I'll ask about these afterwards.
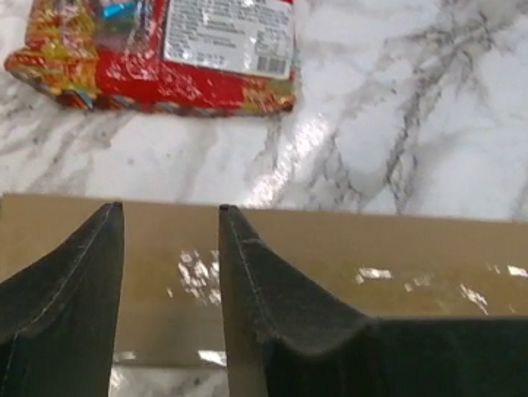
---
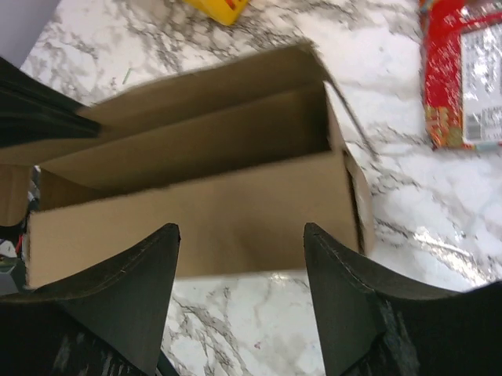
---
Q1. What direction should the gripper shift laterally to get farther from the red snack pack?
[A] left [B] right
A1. A

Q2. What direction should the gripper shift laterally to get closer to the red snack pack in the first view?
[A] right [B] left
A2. B

